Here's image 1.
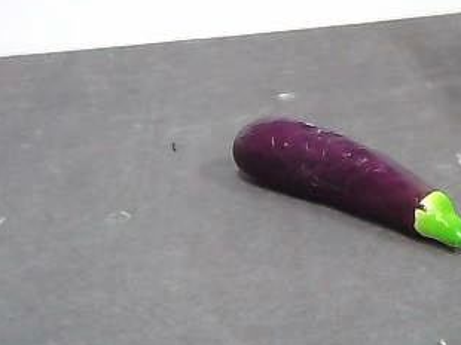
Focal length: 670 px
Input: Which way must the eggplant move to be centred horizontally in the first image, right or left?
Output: Left.
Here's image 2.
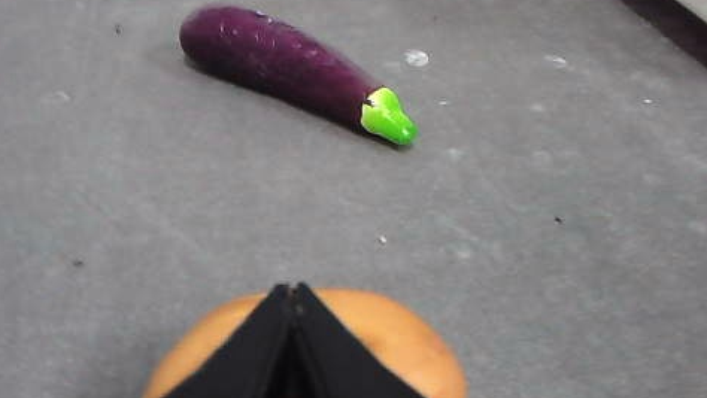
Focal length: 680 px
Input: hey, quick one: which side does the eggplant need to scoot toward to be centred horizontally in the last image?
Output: Right.
